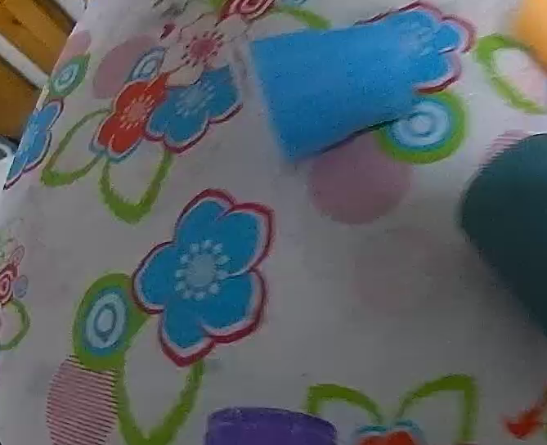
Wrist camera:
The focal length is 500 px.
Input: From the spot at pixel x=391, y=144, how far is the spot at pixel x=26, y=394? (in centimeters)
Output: 26.3 centimeters
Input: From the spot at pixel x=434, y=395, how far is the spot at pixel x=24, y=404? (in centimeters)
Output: 24.8 centimeters
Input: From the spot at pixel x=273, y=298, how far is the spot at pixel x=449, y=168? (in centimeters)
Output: 10.8 centimeters
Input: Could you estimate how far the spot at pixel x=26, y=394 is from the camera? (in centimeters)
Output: 28.1 centimeters
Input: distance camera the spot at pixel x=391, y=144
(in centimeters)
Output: 25.8 centimeters
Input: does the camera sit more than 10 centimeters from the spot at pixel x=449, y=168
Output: yes
